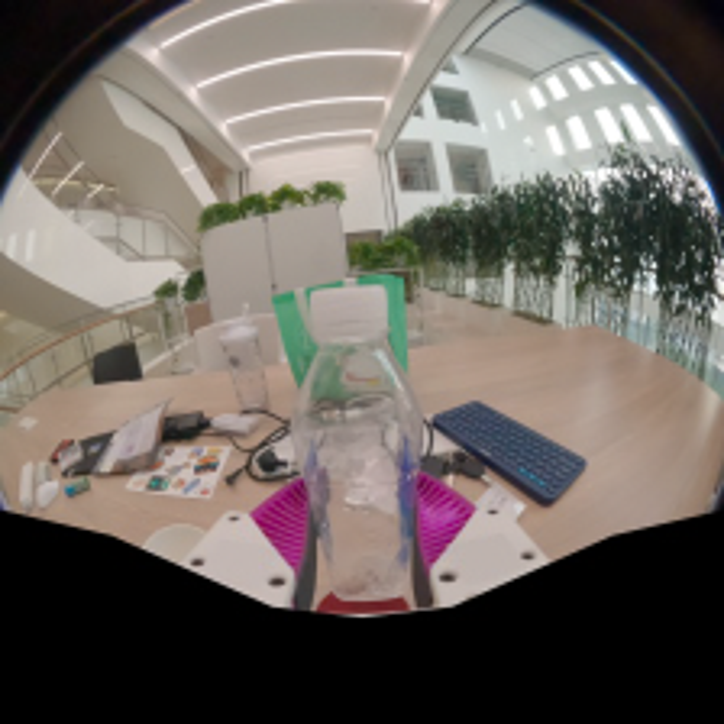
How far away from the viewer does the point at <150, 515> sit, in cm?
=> about 28.0 centimeters
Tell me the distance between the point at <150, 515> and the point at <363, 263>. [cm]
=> about 288.2 centimeters
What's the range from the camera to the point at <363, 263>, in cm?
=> about 285.3 centimeters
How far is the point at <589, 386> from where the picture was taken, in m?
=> about 0.523 meters
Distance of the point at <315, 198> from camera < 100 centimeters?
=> no
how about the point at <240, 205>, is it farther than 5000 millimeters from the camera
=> no
